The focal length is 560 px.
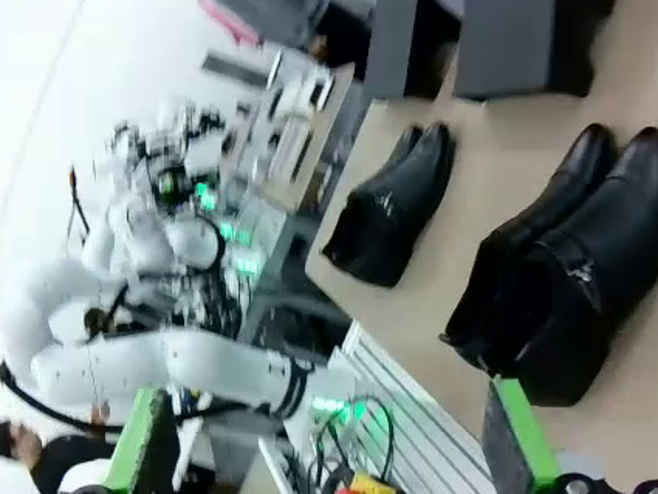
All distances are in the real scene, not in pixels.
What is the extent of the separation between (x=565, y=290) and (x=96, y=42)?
4.98 m

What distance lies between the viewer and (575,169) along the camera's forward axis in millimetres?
518

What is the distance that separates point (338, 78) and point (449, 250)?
1654 millimetres

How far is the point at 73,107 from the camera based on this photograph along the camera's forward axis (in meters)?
4.49

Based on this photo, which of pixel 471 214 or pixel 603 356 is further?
pixel 471 214

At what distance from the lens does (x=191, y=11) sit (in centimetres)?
473.2

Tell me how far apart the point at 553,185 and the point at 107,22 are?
4919 millimetres

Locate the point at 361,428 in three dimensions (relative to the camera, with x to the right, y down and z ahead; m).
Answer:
(0.065, 0.352, 1.052)

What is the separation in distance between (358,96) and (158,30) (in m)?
3.31

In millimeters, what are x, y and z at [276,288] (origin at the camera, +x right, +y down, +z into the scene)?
(-203, 162, 2156)

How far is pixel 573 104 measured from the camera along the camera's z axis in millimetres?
613

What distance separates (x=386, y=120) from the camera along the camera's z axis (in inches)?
44.78

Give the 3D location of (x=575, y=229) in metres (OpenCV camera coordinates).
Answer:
(0.212, -0.014, 0.450)

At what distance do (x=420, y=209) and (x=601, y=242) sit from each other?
1.336 ft

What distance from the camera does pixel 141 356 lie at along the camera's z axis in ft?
3.22

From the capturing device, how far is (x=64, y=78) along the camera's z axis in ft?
14.48

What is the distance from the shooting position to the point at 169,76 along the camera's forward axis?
477.3 cm

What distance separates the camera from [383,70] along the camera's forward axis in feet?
3.39

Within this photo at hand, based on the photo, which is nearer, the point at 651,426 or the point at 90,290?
the point at 651,426

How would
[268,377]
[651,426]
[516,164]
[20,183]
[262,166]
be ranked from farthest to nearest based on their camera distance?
[20,183], [262,166], [268,377], [516,164], [651,426]

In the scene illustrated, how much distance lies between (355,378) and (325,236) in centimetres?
31.6

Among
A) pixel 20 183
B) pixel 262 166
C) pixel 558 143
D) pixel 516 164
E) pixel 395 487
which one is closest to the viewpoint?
pixel 558 143

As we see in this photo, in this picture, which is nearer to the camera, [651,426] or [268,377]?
[651,426]
